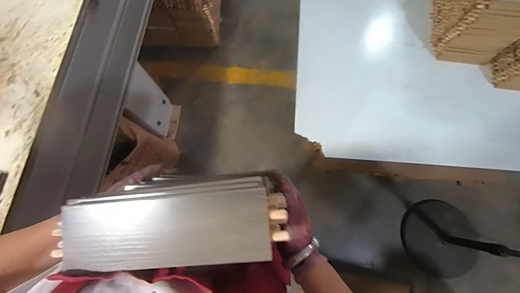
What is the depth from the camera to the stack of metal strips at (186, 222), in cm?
24.3
